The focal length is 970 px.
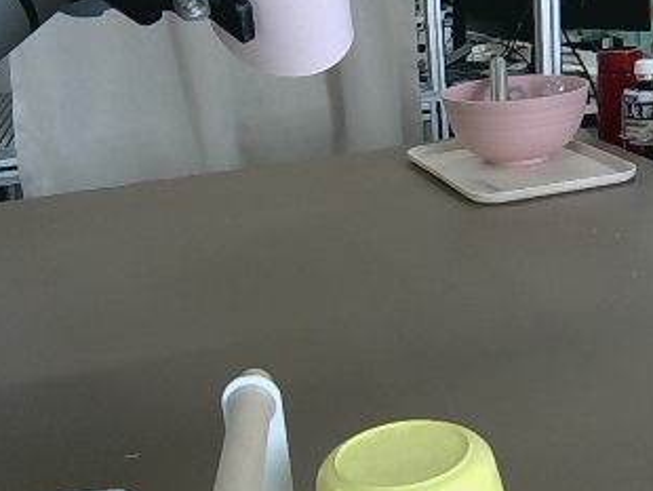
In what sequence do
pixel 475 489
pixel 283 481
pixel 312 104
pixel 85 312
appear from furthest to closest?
1. pixel 312 104
2. pixel 85 312
3. pixel 283 481
4. pixel 475 489

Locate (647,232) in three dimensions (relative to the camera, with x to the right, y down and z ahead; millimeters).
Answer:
(328, -13, 975)

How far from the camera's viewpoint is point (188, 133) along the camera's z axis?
1.996 metres

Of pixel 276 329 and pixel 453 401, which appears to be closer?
pixel 453 401

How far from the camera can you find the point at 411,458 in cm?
31.4

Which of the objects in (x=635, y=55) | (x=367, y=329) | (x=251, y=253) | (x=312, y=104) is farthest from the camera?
(x=312, y=104)

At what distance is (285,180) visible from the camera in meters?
1.355

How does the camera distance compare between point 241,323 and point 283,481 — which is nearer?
point 283,481

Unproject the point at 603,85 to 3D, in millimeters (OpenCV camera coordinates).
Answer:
(398, -231, 1385)

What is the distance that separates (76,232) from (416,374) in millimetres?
615

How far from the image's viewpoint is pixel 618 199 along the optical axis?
109.9cm

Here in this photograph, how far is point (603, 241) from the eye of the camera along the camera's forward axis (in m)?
0.962

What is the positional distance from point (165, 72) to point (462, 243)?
1109mm

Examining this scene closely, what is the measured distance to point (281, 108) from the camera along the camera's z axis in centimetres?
200.7

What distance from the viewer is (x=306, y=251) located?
103.8 cm

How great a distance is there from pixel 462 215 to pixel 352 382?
0.421 metres

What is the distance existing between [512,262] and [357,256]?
164mm

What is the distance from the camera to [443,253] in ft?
3.220

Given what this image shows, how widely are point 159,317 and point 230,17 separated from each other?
0.473m

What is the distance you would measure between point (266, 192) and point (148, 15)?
784mm

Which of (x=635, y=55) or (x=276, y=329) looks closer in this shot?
(x=276, y=329)

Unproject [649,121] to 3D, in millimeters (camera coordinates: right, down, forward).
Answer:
(437, -169, 1297)

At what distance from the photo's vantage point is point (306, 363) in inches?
30.28
